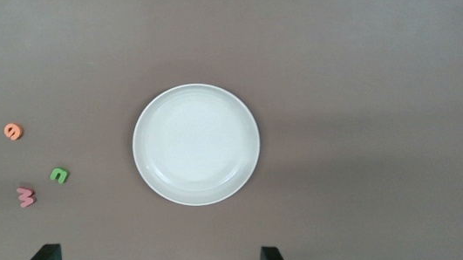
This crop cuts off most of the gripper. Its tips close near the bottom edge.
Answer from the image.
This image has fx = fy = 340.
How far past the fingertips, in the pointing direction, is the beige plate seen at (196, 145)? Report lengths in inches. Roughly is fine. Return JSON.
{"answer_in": 15}
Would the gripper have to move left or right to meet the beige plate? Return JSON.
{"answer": "right"}
